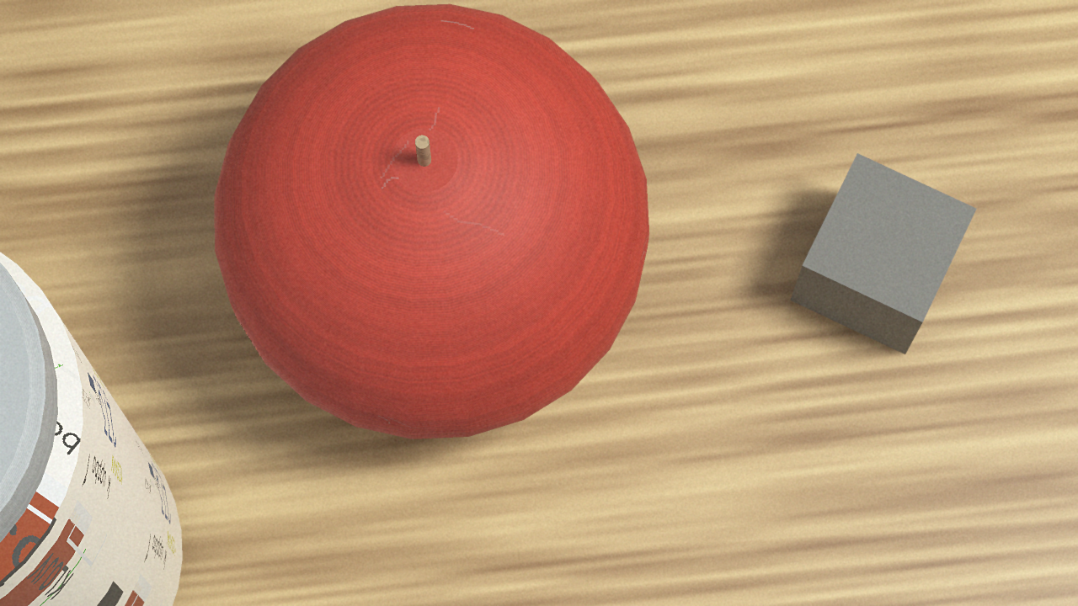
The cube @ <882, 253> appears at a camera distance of 54 centimeters.
